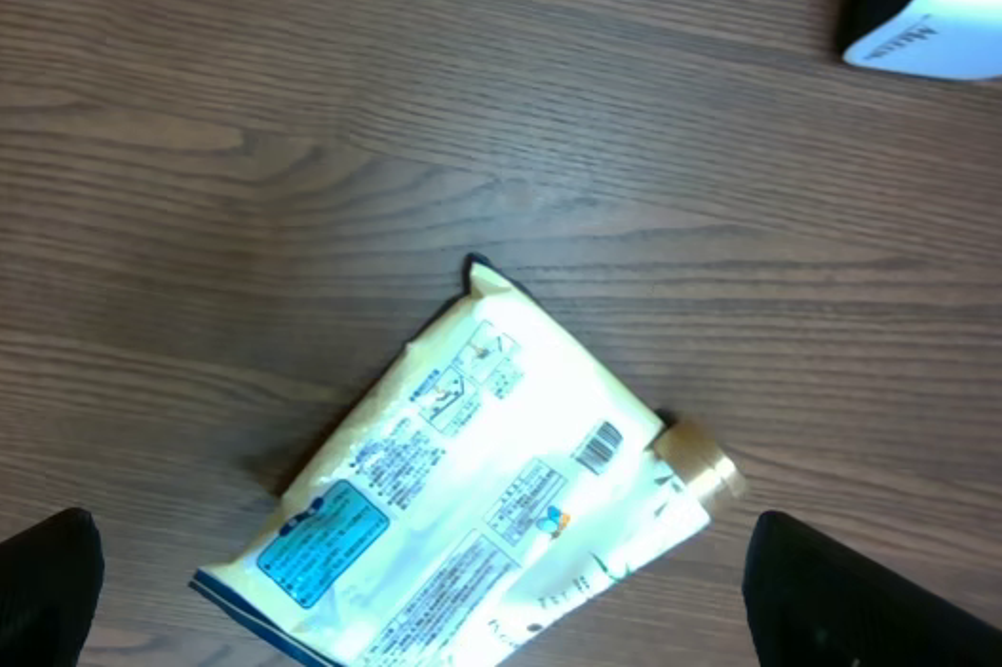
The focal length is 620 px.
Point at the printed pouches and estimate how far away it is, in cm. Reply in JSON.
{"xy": [470, 479], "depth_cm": 30.9}
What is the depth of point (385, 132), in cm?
31.9
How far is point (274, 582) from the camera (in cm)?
28.8
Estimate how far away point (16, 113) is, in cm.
31.0
